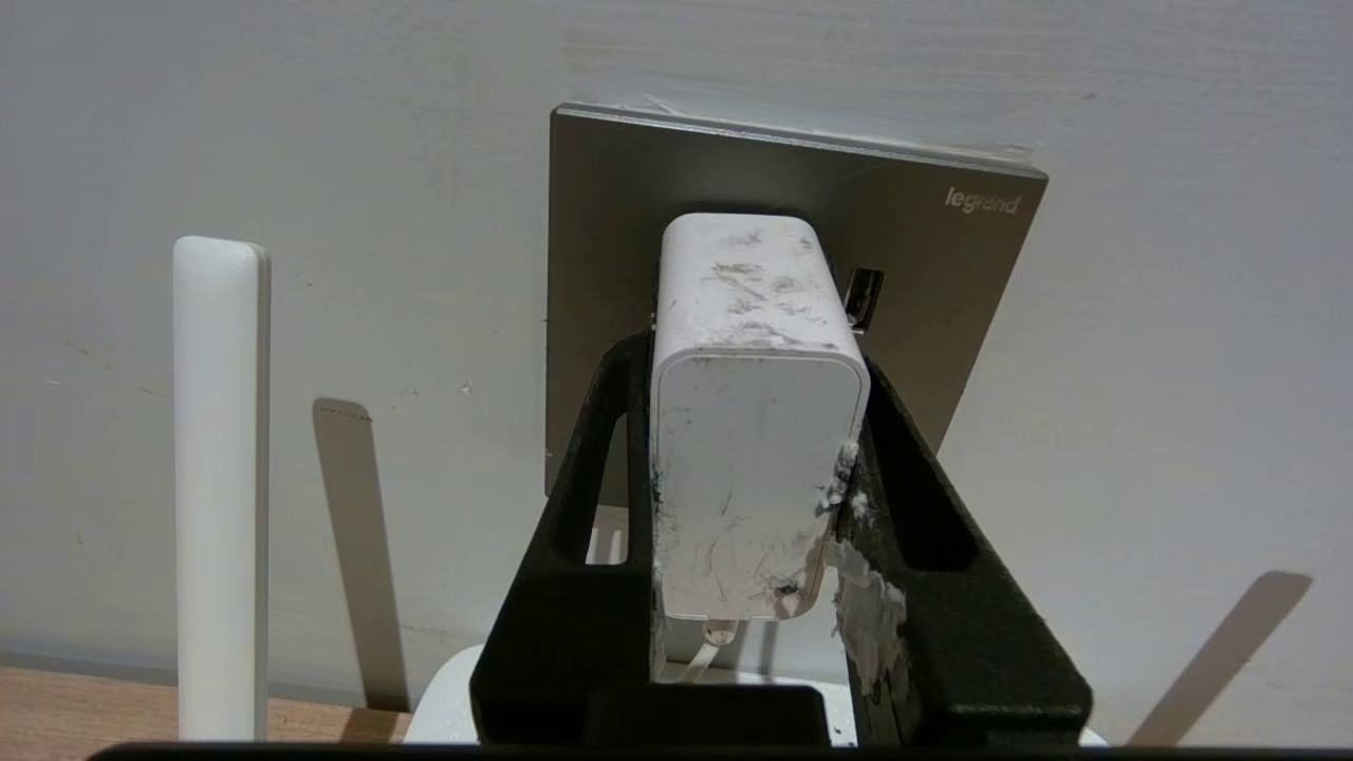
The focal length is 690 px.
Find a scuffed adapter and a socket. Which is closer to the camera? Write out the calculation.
Scuffed adapter: pixel (756, 423), depth ≈ 10.0 cm
Socket: pixel (941, 308), depth ≈ 13.7 cm
Comparison: 10.0 < 13.7
Closer to the camera: scuffed adapter
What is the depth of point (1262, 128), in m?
0.12
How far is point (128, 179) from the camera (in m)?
0.14
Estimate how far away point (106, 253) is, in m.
0.15
